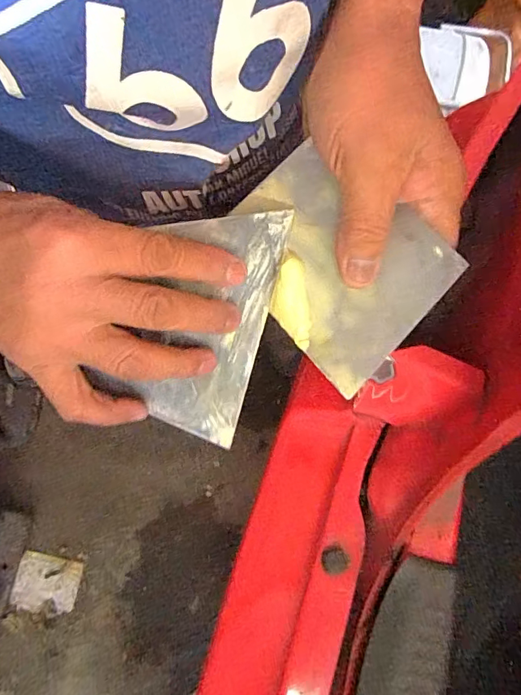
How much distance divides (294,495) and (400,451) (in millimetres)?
91

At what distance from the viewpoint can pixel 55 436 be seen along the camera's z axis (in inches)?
45.57

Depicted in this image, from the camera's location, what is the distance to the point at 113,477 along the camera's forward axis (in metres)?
1.142

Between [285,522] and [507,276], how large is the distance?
24.3cm

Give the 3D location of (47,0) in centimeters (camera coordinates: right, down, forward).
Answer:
(-7.3, -11.9, 14.8)

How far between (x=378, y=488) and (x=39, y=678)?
3.708 ft

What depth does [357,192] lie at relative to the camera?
0.192 metres

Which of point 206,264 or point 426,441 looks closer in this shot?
point 206,264

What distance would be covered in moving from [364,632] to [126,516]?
94.4cm

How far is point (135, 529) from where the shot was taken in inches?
43.19

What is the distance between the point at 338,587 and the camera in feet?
0.999

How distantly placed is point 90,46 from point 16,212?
0.074 m

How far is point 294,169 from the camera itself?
229 millimetres

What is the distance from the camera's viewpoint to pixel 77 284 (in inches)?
7.41

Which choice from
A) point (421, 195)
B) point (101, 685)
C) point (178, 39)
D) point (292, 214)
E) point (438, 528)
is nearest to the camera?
point (178, 39)

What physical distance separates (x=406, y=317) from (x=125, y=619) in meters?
1.141

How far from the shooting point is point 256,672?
31.2cm

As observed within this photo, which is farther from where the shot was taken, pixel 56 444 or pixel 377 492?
pixel 56 444

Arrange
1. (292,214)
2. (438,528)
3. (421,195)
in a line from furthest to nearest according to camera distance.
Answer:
(438,528) → (292,214) → (421,195)

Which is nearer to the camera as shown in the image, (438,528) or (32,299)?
(32,299)

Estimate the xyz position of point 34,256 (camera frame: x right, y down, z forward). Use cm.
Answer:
(-9.5, -3.8, 18.2)

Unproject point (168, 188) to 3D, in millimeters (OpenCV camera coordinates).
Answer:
(-53, -92, 250)

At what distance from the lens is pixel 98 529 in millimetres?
1096
